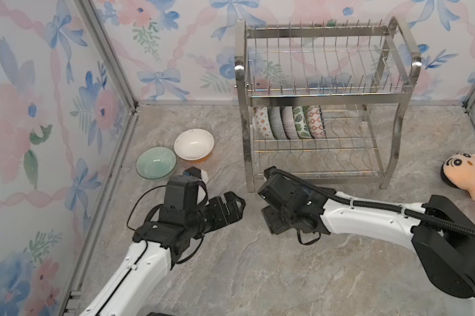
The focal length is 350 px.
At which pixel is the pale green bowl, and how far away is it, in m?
(154, 163), 1.040 m
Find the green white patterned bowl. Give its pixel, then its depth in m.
(262, 116), 1.022 m
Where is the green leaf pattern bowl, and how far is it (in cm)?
(301, 124), 102.0 cm
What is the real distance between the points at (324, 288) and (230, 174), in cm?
41.1
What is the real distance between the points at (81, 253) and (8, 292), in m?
0.238
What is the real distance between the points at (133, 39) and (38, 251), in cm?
62.8
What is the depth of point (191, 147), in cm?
106.9
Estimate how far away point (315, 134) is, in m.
1.043
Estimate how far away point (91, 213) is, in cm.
102.1
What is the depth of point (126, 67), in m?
1.156
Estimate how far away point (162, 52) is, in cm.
111.1
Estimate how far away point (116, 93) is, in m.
1.184
